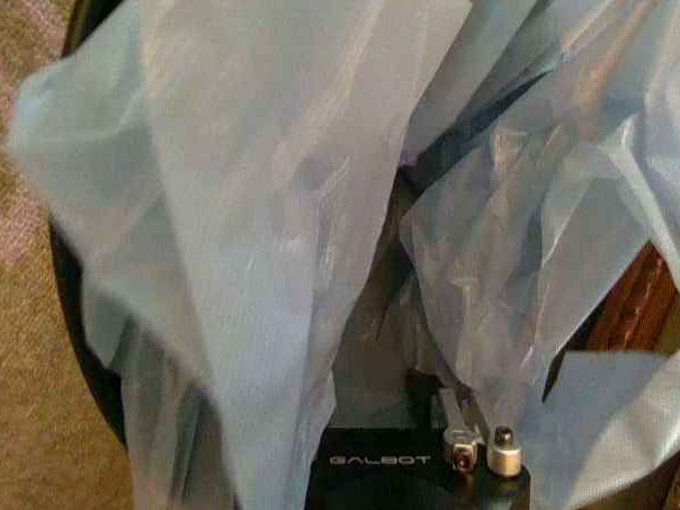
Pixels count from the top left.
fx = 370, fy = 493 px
(1) Which object lies further away from the lens, the spot at pixel (30, 425) or the spot at pixel (2, 47)?
Solution: the spot at pixel (30, 425)
(2) Can you tell how far the spot at pixel (116, 501) is from the camera?
Solution: 37.0 centimetres
(3) So which is further, the spot at pixel (20, 19) or the spot at pixel (85, 477)?
Solution: the spot at pixel (85, 477)
